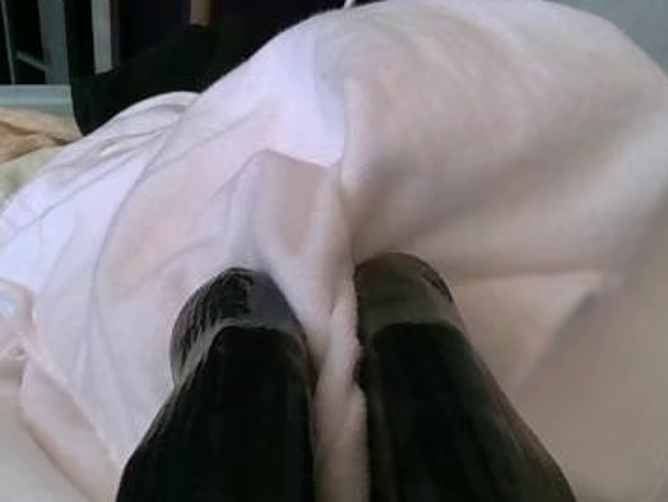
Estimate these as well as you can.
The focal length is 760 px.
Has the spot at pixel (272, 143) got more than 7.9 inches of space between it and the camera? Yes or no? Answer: no
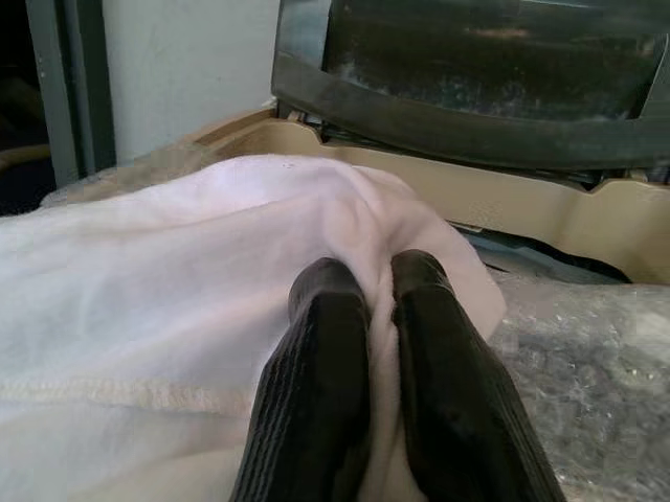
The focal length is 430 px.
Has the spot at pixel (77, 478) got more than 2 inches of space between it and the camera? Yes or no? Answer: yes
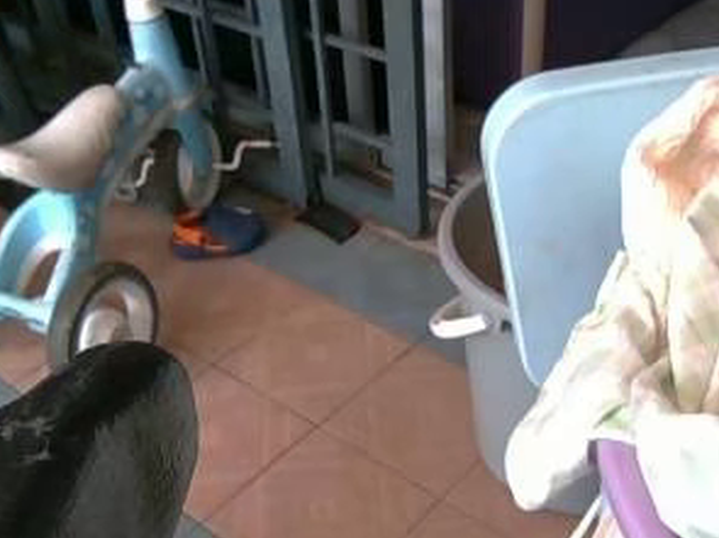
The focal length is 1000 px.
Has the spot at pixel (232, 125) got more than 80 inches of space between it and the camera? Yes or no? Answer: no
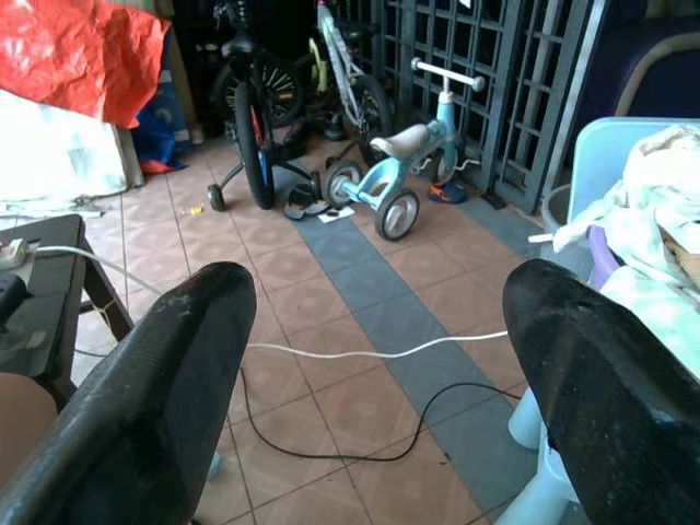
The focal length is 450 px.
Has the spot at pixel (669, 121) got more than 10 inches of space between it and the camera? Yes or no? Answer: yes
